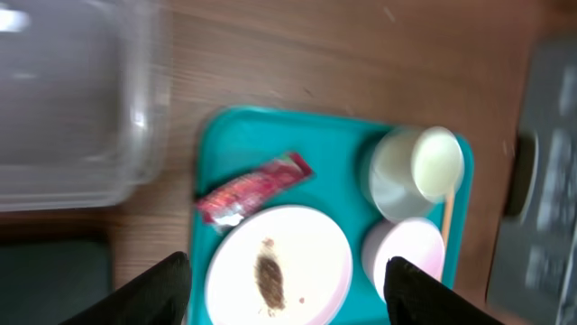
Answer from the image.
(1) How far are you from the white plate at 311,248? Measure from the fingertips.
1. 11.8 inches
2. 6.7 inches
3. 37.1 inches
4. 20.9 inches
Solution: 1.
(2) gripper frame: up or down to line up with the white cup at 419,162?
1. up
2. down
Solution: 2.
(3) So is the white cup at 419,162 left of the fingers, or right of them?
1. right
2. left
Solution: 1.
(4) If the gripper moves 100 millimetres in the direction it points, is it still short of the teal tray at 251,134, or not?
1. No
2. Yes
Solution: 2.
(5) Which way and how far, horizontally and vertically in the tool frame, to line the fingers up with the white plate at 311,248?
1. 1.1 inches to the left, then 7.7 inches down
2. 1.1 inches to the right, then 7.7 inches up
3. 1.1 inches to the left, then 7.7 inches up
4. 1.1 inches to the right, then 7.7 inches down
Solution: 4.
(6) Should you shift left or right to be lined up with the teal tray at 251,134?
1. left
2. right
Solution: 1.
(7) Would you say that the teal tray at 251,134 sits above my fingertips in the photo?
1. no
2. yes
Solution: 2.
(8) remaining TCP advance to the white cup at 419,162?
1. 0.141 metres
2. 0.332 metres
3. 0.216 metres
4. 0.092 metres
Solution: 3.
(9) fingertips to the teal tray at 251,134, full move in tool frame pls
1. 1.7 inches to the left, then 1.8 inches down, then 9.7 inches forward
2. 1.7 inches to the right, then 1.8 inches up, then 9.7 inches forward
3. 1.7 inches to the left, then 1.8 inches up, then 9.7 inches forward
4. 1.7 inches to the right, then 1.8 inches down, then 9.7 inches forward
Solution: 1.
